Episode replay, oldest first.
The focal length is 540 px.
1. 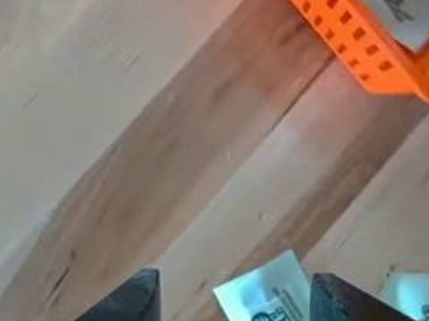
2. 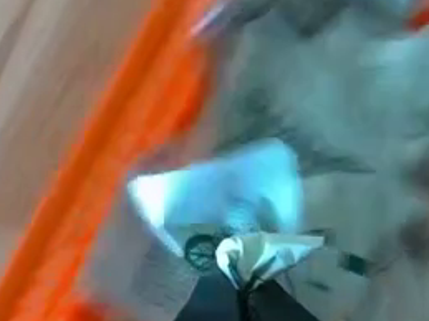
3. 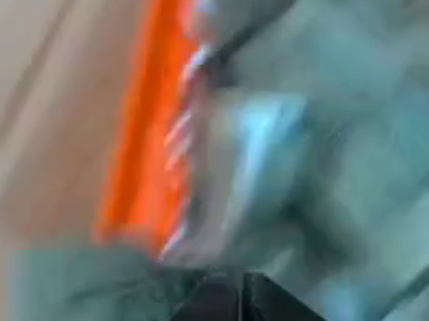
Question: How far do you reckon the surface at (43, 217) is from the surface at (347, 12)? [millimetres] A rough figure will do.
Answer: 111

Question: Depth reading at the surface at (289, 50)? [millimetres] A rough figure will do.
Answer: 128

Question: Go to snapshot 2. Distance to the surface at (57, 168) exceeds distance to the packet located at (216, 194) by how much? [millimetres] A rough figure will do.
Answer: 48

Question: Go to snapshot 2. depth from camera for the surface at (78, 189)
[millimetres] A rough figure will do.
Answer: 113

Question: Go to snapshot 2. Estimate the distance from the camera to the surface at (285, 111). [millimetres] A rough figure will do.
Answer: 130

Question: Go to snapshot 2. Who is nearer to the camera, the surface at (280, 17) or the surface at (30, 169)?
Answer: surface at (280, 17)

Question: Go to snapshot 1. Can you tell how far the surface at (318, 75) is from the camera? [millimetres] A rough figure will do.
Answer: 226

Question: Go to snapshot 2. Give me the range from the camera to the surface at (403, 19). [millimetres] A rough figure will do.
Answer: 135

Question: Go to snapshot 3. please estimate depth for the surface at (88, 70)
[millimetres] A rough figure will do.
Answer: 181

